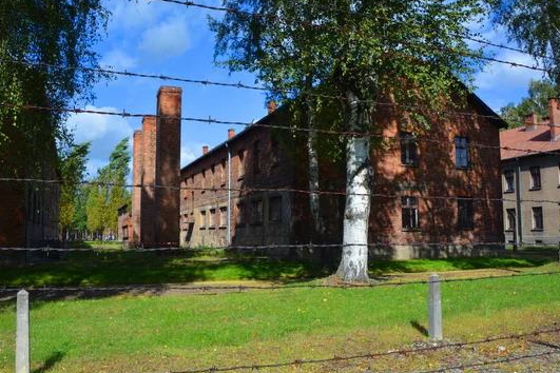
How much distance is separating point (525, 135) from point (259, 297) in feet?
129

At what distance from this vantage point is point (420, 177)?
28626mm

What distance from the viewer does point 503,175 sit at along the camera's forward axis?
45544 mm

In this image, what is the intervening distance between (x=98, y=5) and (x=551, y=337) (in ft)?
44.3

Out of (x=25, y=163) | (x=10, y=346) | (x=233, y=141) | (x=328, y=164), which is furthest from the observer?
(x=233, y=141)

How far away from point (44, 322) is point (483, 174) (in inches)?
1033

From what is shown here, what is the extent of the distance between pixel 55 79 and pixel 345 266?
31.8ft

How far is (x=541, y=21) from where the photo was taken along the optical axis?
21281 millimetres

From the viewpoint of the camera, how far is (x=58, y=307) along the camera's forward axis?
1191 cm

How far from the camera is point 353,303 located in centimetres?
1206

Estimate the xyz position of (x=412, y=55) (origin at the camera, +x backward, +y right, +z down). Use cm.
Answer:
(-1446, 357, -352)

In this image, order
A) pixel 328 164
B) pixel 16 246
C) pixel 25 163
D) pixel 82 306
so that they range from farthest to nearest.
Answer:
pixel 328 164, pixel 16 246, pixel 25 163, pixel 82 306

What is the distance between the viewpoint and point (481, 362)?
7558 millimetres

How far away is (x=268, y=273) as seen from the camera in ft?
65.6

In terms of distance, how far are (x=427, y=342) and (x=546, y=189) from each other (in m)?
37.1

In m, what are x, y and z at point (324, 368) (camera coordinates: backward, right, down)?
(-7.10, 0.58, 2.39)

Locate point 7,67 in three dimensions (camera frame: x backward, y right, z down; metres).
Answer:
(-11.70, -5.96, -2.60)

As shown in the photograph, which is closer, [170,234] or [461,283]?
[461,283]

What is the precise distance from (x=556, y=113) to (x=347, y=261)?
3218 centimetres

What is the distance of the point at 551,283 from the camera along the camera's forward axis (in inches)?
589

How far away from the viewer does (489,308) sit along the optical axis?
36.9ft

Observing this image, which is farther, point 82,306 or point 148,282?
point 148,282

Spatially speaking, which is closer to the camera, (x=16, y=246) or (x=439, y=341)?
(x=439, y=341)
